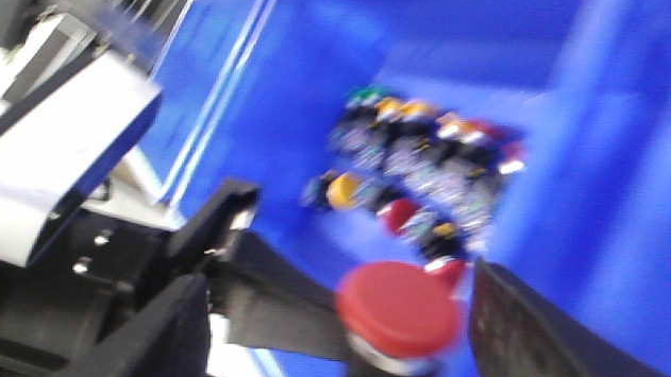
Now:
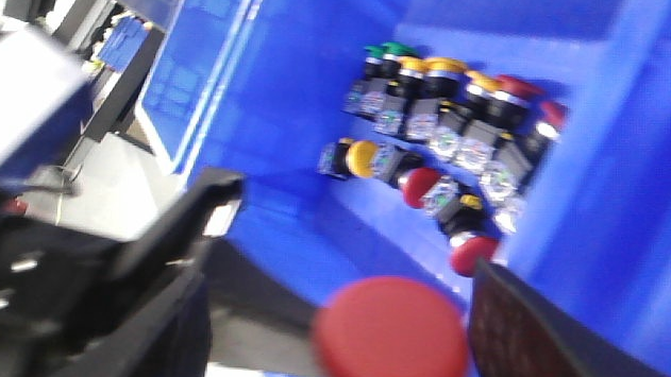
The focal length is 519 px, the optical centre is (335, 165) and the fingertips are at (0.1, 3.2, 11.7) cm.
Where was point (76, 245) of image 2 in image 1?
[137, 228]
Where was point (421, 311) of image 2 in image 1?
[421, 286]
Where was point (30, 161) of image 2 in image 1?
[110, 163]
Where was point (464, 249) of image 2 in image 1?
[442, 271]
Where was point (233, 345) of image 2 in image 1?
[258, 323]
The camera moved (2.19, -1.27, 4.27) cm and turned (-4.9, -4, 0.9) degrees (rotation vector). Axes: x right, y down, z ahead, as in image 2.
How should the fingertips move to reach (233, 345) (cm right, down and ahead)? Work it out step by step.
In image 1: (258, 323)
Lens distortion: small
Corrected for the turn = (258, 323) rotated by (4.9, 4, -0.9) degrees = (298, 275)
Parallax in y = 275 − 345 = -70 px
Pixels from centre = 275 − 165 = 110 px
Depth = (focal length × move down − pixels from centre × move ahead) ÷ parallax = (519 × (-1.27) − 110 × 4.27) ÷ (-70) = (-659.13 − 469.7) ÷ (-70) = -1128.83 ÷ (-70) = 16.1 cm
Right of the camera = (x − centre x) × depth ÷ focal length = (233 − 335) × 16.1 ÷ 519 = -3.2 cm
Down from the camera = (y − centre y) × depth ÷ focal length = (345 − 165) × 16.1 ÷ 519 = 5.6 cm
From the fingertips = (right, down, depth) − fingertips = (-3.2, 5.6, 16.1) − (0.1, 3.2, 11.7) = (-3.3, 2.4, 4.4) cm
Would the fingertips close on that exact spot? no
